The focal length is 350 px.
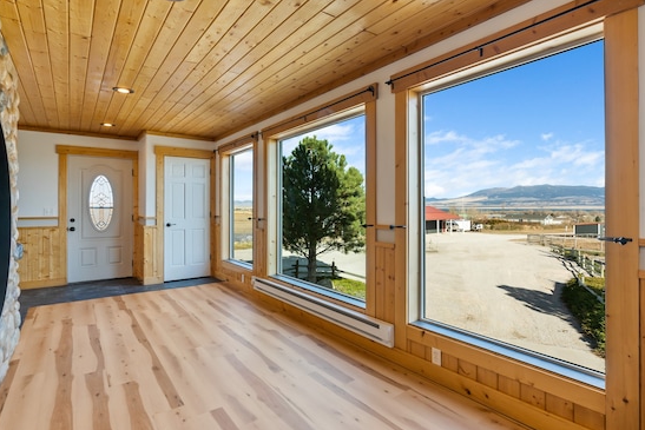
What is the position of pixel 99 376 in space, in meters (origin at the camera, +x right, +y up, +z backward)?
(-1.56, -1.12, -2.43)

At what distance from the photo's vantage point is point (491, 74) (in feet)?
7.61

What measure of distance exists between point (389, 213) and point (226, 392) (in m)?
1.70

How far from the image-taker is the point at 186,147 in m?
5.61

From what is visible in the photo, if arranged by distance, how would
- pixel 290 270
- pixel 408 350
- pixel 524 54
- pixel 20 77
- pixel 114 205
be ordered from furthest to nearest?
pixel 114 205, pixel 290 270, pixel 20 77, pixel 408 350, pixel 524 54

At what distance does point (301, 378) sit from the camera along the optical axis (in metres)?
2.45

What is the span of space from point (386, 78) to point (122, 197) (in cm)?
489

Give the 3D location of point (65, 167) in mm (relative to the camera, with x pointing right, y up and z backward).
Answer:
(-3887, 713, -5233)

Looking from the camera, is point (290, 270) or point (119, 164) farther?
point (119, 164)

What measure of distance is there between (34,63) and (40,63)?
5 centimetres

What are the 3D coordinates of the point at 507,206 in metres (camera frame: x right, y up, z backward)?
(1.21, 0.05, -2.32)

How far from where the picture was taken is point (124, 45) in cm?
253

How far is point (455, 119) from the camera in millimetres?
2546

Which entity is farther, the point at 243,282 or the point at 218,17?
the point at 243,282

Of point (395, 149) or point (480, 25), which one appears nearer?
point (480, 25)

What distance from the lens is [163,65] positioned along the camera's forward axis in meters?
2.88

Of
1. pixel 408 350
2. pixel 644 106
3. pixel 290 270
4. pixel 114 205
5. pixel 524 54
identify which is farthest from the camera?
pixel 114 205

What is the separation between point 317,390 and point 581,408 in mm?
1431

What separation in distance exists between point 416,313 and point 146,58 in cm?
288

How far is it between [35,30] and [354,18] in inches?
83.0

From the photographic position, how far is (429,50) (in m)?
2.46

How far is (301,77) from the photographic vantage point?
3213 mm

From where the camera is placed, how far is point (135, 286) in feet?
16.7
